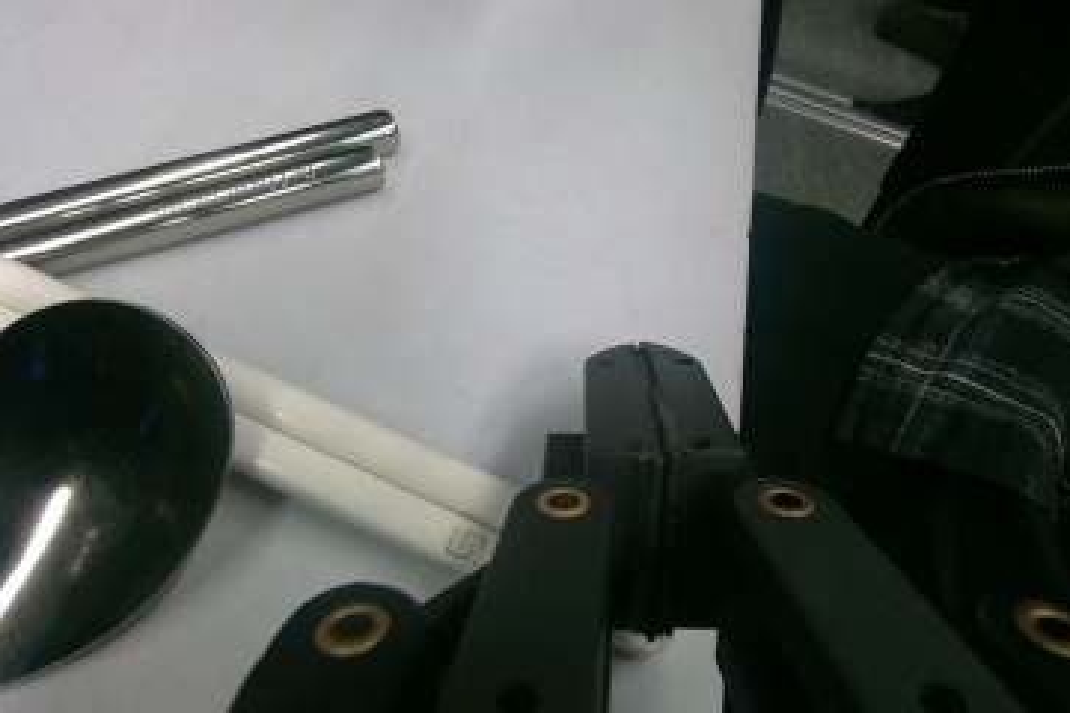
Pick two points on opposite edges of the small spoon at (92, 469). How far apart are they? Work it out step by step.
Real size ≈ 4.5 cm
Opposite edges: (92, 301), (92, 646)
Apparent size = 646 − 301 = 345 px
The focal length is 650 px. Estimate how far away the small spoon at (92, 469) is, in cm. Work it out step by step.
Depth = focal length × real size ÷ apparent size = 650 × 4.5 ÷ 345 = 8.5 cm
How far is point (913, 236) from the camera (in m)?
0.344
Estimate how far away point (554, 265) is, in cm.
13.0
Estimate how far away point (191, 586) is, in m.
0.091
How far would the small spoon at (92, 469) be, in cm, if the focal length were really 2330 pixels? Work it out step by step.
Depth = focal length × real size ÷ apparent size = 2330 × 4.5 ÷ 345 = 30.4 cm
